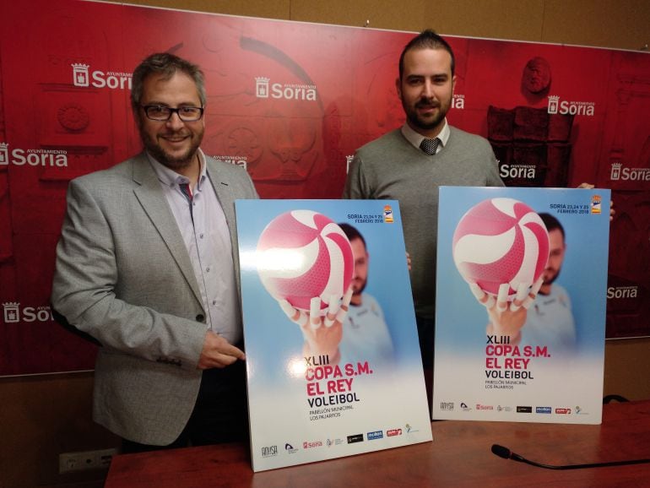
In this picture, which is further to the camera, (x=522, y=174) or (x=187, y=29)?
(x=522, y=174)

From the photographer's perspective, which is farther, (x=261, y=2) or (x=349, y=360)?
(x=261, y=2)

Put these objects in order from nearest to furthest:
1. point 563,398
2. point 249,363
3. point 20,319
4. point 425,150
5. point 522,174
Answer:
1. point 249,363
2. point 563,398
3. point 425,150
4. point 20,319
5. point 522,174

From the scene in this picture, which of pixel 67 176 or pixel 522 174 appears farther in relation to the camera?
pixel 522 174

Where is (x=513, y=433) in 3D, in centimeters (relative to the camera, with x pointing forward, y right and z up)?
(127, 50, -50)

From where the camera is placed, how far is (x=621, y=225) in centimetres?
272

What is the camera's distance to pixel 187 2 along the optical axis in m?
2.10

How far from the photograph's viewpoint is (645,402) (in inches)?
57.9

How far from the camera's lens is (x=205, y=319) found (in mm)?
1401

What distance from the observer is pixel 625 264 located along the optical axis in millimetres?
2760

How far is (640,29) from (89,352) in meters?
3.30

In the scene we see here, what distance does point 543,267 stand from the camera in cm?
134

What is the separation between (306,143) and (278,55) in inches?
16.2

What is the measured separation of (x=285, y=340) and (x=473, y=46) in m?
1.94

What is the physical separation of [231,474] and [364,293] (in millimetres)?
523

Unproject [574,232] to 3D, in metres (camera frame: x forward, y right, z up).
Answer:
(1.35, 0.71, 0.03)

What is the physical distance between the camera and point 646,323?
2865 millimetres

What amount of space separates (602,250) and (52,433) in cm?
245

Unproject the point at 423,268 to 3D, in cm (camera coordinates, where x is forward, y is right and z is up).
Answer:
(170, 35, -9)

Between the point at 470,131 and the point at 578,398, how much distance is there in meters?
1.51

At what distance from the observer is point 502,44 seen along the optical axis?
242 centimetres

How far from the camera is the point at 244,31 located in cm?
213

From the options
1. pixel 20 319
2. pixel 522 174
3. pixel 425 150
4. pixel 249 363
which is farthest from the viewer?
pixel 522 174
